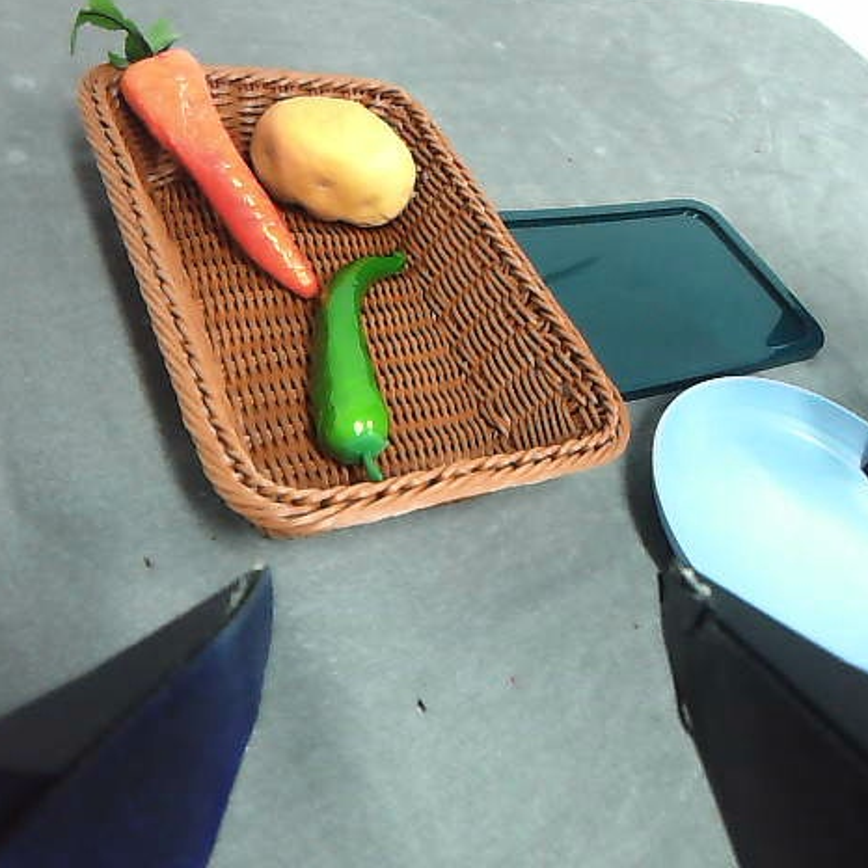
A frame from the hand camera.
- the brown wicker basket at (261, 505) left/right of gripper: Left
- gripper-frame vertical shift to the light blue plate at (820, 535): Down: 0.15m
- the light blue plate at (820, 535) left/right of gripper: Right
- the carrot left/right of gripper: Left
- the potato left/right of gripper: Left
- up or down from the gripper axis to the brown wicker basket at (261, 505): Down
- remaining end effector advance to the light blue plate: 0.30m
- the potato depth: 0.44m
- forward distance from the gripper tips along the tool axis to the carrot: 0.32m
